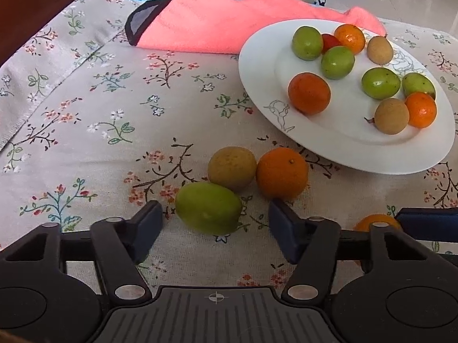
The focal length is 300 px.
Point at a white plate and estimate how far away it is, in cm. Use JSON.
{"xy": [258, 83], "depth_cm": 22.3}
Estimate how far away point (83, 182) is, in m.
0.18
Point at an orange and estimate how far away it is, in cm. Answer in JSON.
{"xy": [282, 173], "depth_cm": 15.8}
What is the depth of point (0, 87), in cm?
20.8
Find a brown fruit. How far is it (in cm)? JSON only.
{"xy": [231, 168], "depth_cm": 16.5}
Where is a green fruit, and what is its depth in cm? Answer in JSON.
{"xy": [208, 207], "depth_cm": 14.8}
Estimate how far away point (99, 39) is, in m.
0.30
